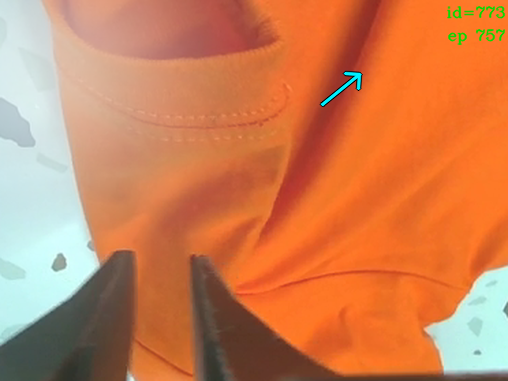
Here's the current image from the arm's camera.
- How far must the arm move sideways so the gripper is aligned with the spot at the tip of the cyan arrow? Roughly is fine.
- 6 centimeters to the right
